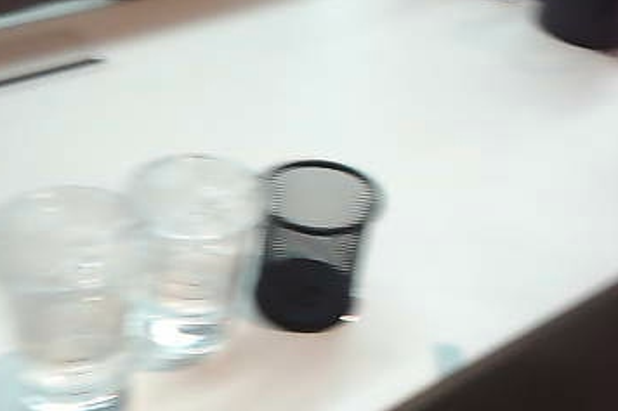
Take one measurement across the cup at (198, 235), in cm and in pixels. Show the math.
Actual size ≈ 14.3 cm
Edge pixels: (192, 154), (209, 353)
Size in the image = √((209 − 192)² + (353 − 154)²) = 200 px
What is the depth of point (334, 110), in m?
0.854
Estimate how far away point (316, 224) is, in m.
0.602
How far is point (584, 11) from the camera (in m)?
0.964
